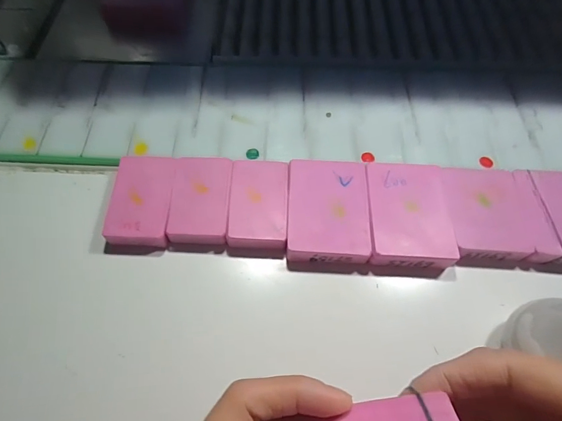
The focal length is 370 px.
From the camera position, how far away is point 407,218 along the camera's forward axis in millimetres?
269

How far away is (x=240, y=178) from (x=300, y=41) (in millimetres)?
197

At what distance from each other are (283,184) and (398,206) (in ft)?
0.280

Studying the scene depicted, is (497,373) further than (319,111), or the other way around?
(319,111)

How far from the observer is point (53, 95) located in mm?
323

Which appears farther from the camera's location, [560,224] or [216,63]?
[216,63]

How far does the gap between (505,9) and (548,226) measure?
0.925ft

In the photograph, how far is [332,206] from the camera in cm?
27.2

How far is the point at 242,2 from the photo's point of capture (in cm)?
41.5

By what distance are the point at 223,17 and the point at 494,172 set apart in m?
0.307

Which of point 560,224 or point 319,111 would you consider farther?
point 319,111

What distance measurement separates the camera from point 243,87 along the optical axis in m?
0.338

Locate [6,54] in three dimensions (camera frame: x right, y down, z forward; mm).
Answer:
(-275, -157, 351)

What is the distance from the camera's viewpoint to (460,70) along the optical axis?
372 mm

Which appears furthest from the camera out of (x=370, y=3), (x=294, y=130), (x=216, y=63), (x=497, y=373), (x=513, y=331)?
(x=370, y=3)

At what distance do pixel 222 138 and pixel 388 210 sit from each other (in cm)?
14.8

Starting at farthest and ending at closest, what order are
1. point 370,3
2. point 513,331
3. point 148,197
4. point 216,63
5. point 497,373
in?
1. point 370,3
2. point 216,63
3. point 148,197
4. point 513,331
5. point 497,373

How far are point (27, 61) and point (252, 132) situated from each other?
24.1 cm

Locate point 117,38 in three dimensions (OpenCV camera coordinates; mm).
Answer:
(-170, -179, 371)

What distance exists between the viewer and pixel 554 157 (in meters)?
0.318

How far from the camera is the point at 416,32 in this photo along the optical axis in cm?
40.1

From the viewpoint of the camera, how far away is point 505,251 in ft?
0.880

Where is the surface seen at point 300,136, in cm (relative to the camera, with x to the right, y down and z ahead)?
(1.6, -6.3, 31.7)
